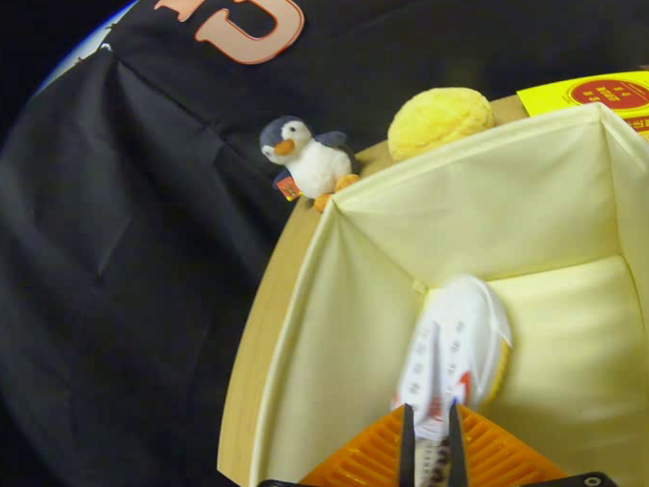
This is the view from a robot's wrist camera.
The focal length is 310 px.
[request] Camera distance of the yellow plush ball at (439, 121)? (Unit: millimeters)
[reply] 378 mm
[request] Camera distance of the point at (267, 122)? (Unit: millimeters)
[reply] 918 mm
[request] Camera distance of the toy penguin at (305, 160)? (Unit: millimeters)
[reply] 588 mm
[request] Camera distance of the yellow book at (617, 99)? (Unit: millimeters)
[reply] 249 mm
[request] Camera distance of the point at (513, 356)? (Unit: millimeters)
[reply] 194 mm
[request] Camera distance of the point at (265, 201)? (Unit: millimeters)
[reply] 1060 mm
